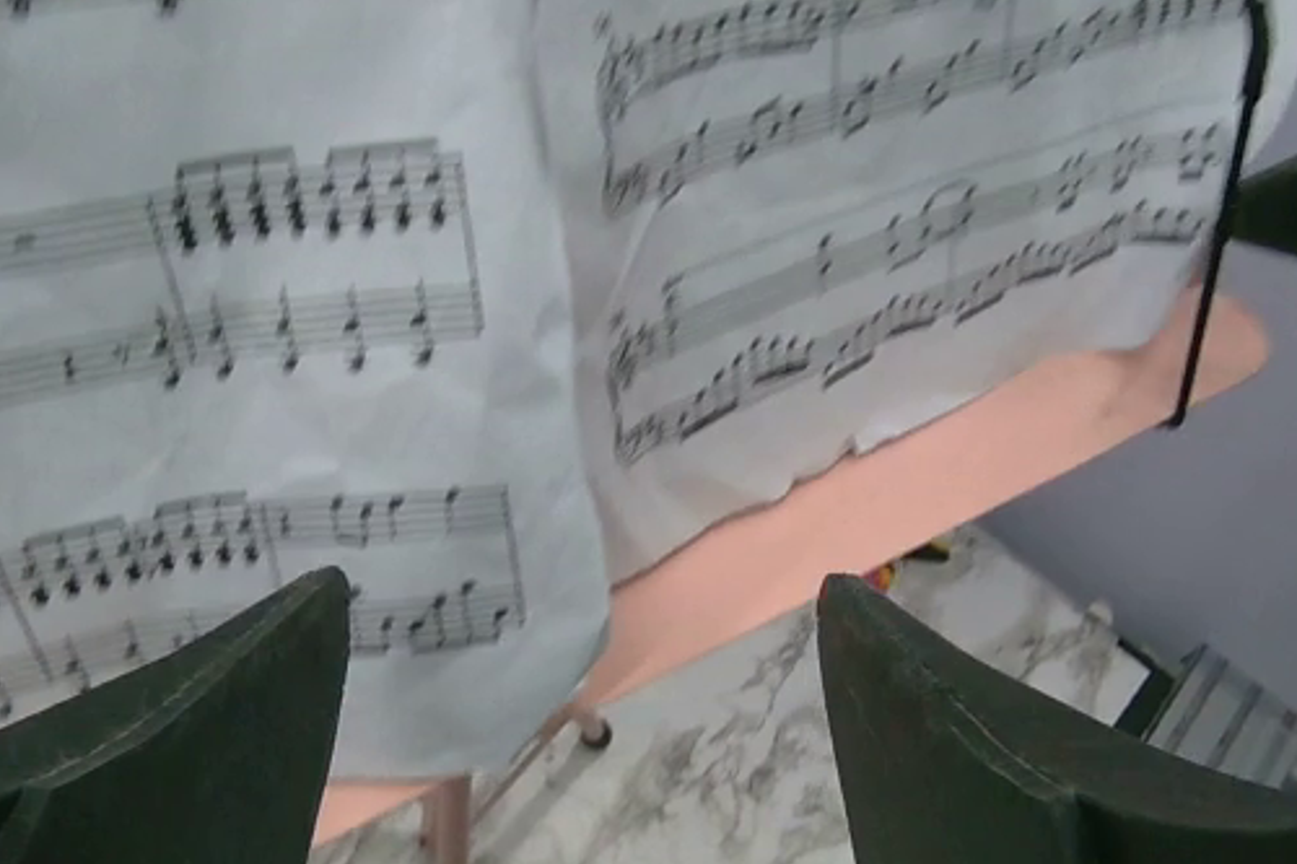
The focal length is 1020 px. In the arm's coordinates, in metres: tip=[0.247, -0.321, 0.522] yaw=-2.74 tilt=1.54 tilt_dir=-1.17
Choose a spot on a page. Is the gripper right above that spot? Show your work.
Page: pixel (888, 92)
Spot straight below the gripper: (549, 713)
Gap right in the picture ≈ 0.054 m
Gap up in the picture ≈ 0.107 m
Picture right, in the arm's axes = (cos(yaw), sin(yaw)) = (cos(-2.74), sin(-2.74)) = (-0.920, -0.391)
Picture up, in the arm's axes = (-sin(yaw), cos(yaw)) = (0.391, -0.920)
Move = gap right × picture right + gap up × picture up = 0.054 × (-0.920, -0.391) + 0.107 × (0.391, -0.920) = (-0.008, -0.120) m
Target = tip + move = (0.247, -0.321) + (-0.008, -0.120) = (0.239, -0.441) m
Length of the move = √((-0.008)² + (-0.120)²) = 0.120 m
Lined up (within 0.02 m)? 0.120 ≥ 0.02, so no
